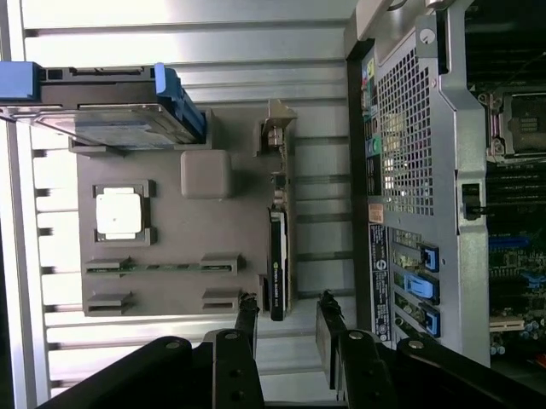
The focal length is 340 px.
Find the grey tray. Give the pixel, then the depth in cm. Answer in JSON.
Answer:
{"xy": [171, 239], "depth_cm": 33.9}

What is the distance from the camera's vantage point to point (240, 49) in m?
0.340

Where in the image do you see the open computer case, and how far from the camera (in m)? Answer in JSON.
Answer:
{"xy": [418, 170], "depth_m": 0.223}

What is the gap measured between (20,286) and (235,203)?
0.786 feet

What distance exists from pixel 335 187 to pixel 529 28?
24.0cm

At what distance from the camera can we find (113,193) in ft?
1.048

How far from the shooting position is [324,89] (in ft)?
1.125

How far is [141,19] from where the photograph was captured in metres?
0.337

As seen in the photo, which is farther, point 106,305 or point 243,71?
point 243,71

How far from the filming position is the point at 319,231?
0.349 meters

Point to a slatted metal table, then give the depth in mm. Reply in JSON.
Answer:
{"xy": [171, 51], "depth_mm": 339}

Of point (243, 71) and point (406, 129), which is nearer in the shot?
point (406, 129)

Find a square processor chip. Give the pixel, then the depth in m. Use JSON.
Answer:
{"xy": [120, 212], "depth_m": 0.320}

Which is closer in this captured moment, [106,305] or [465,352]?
[465,352]

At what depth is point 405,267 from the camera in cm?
27.7

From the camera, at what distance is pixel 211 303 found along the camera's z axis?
32.4cm

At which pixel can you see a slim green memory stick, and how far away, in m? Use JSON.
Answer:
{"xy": [163, 267], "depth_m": 0.324}

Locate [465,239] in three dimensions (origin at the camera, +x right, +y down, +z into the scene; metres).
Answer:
(0.105, 0.017, 0.181)

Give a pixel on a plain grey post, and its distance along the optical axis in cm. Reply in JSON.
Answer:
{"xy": [206, 173], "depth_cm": 19.8}

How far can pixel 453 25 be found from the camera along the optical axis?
192 millimetres

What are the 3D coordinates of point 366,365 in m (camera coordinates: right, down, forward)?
(0.025, 0.041, 0.087)

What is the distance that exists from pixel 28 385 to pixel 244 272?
258 mm

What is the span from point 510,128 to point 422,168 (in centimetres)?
18.2
